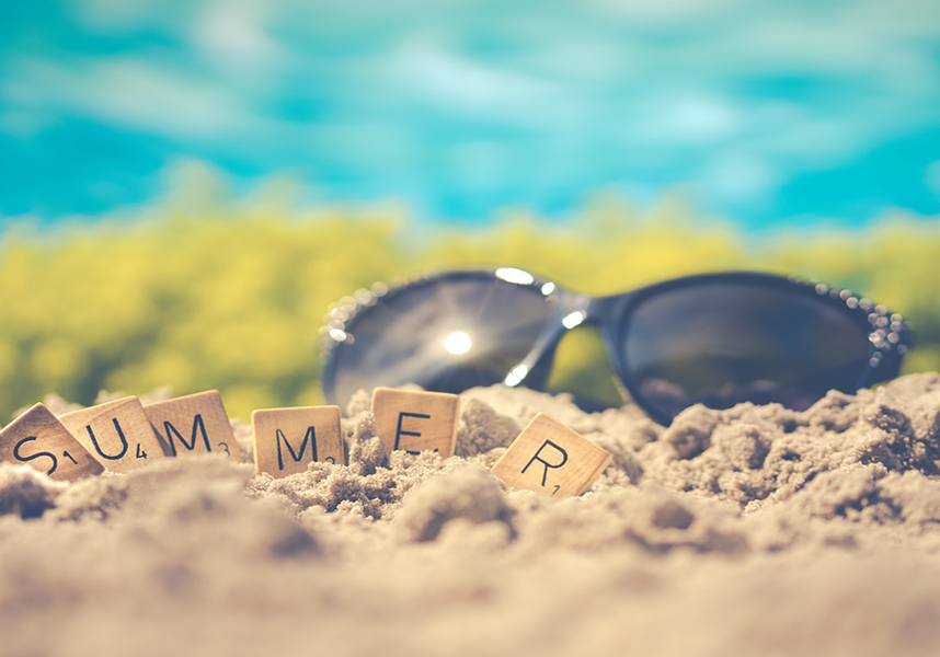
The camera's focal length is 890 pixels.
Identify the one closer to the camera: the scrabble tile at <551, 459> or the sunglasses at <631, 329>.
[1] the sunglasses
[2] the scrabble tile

[2] the scrabble tile

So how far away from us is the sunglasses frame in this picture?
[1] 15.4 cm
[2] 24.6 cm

[2] 24.6 cm

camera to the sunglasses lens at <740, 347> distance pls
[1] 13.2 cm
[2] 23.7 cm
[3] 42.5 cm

[2] 23.7 cm

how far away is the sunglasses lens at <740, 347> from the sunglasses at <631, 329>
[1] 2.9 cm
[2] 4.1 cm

[1] 2.9 cm

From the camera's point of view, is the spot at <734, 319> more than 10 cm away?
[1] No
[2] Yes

[2] Yes

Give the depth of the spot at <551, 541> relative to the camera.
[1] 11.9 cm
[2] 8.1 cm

[1] 11.9 cm

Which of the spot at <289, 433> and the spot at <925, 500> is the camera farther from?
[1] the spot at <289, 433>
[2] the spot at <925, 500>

[1] the spot at <289, 433>

